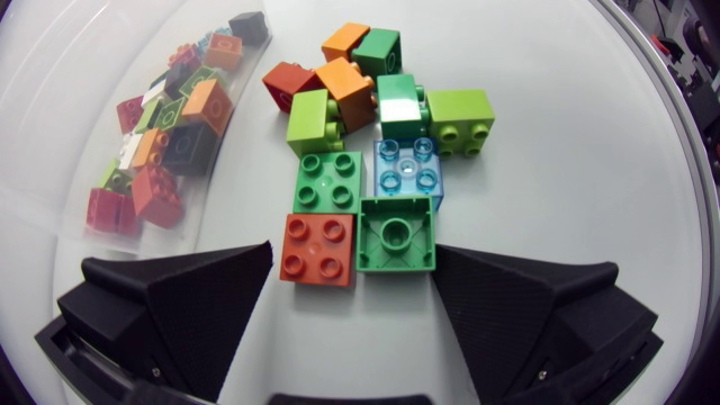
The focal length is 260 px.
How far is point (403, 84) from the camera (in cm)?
11.9
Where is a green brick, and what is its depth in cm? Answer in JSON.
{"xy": [395, 234], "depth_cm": 10.6}
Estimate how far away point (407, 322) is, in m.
0.104
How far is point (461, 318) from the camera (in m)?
0.071
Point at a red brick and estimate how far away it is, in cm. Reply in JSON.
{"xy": [318, 246], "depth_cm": 10.6}
